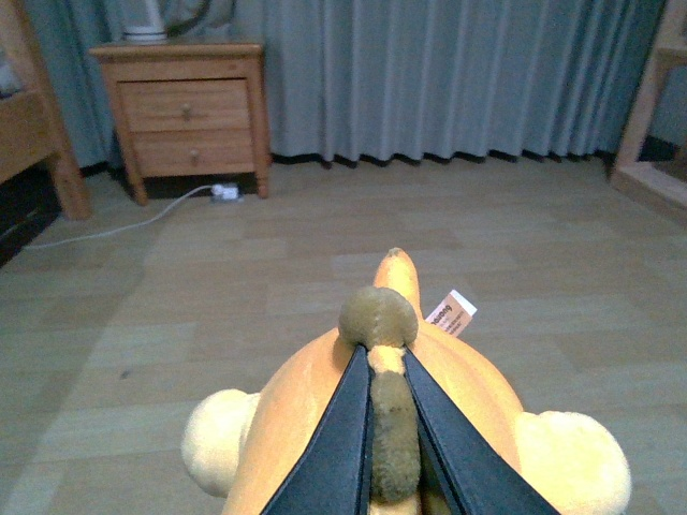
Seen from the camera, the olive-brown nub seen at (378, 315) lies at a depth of 9 cm.
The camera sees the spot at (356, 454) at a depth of 7 cm.
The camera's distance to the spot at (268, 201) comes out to 149 cm.
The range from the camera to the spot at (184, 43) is 132 cm.
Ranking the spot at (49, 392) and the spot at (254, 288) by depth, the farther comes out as the spot at (254, 288).
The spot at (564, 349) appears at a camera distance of 90 cm.
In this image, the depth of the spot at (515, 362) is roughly 87 cm.
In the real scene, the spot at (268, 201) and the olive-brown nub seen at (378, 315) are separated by 144 cm, point to point.
